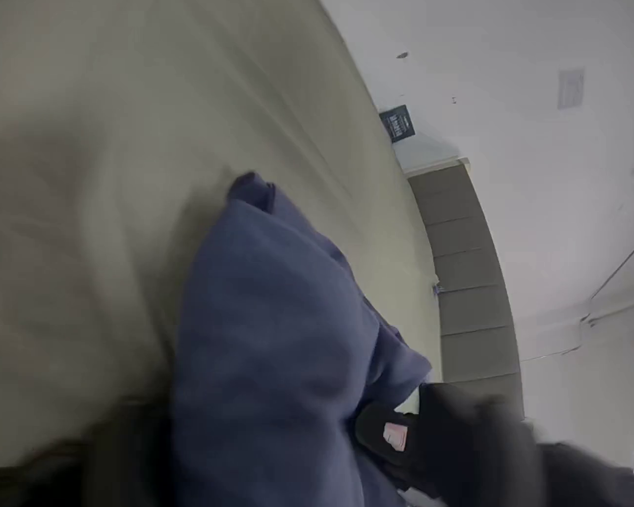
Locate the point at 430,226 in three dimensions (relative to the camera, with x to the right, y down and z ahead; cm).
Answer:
(47.1, -11.6, 109.5)

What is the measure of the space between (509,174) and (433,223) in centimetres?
69.6

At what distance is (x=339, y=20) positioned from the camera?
0.740 metres

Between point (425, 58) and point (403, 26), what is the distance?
0.158 metres

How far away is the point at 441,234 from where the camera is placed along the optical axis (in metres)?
1.056

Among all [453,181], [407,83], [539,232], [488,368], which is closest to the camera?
[488,368]

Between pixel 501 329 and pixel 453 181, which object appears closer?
pixel 501 329

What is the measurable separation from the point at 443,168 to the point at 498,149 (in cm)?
32.7

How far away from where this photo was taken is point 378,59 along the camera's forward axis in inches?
34.03

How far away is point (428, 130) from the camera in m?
1.131

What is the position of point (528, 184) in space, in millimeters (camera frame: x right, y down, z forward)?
(1252, -420, 1321)

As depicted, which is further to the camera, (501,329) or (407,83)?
(407,83)

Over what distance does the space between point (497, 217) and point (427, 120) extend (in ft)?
3.153

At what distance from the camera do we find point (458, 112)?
1.022 m

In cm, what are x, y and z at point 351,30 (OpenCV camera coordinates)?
(11.8, -78.1, 77.2)

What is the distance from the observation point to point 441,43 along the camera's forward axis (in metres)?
0.769

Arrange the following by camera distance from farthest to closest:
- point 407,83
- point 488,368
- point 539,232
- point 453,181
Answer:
point 539,232 → point 453,181 → point 407,83 → point 488,368

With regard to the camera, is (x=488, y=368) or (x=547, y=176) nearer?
(x=488, y=368)

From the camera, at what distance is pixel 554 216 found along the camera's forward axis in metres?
1.510

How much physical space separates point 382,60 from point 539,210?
4.806 ft

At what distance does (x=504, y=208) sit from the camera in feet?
5.021

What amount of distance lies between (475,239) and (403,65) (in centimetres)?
73.2

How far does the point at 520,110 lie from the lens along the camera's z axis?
935mm
